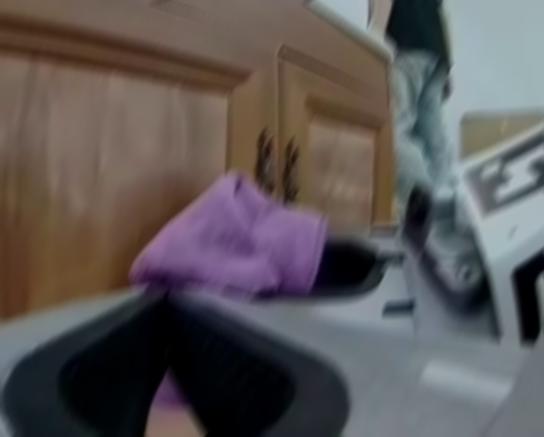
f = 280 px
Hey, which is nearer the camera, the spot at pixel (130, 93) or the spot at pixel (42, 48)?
The closer one is the spot at pixel (42, 48).
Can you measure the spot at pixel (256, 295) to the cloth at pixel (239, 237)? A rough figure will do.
Looks like 30 mm.
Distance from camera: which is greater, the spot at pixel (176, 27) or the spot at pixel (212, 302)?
The spot at pixel (176, 27) is farther.
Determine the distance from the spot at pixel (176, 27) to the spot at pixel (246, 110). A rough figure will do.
Just about 84 mm.
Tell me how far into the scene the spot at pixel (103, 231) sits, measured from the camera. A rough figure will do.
Close to 152 mm.
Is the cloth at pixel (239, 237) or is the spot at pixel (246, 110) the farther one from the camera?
That would be the spot at pixel (246, 110).
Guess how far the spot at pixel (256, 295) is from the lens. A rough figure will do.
That's 144 mm.
